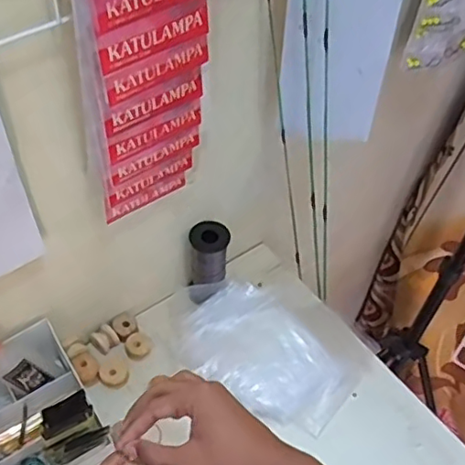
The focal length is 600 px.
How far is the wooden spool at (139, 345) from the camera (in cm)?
75.8
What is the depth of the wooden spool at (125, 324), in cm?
77.1
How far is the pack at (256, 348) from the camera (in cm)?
74.1
